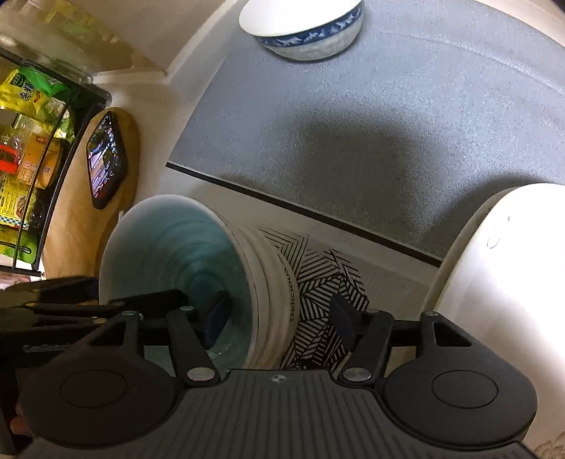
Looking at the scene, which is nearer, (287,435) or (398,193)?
(287,435)

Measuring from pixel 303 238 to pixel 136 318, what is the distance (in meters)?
0.131

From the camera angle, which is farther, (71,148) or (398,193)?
(71,148)

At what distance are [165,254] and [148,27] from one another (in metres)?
0.223

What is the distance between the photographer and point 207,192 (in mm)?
228

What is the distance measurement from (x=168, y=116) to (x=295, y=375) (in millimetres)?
316

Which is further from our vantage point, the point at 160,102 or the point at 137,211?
the point at 160,102

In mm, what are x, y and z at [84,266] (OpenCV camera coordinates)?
(-251, 41, 281)

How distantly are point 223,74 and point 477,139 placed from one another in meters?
0.253

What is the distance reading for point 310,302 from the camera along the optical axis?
17.6cm

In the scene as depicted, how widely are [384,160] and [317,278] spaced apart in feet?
0.314

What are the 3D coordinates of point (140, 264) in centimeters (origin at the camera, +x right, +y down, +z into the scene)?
(-8.7, 1.9, 15.4)

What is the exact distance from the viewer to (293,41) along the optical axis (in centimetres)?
17.0

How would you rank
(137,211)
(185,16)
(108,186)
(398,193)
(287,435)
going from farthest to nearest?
(108,186) > (185,16) > (398,193) > (137,211) > (287,435)

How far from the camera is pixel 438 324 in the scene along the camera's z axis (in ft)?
0.253

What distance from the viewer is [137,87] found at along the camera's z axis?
0.283m

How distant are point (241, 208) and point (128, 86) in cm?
27.3

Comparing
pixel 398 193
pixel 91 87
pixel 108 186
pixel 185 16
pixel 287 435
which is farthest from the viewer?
pixel 91 87

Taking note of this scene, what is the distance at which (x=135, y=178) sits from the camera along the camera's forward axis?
282 mm

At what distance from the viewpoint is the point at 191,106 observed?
0.262 meters

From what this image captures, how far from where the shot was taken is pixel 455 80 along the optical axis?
0.153 metres

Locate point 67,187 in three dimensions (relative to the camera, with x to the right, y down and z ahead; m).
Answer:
(-0.381, -0.087, 0.369)

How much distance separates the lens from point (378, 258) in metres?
0.164
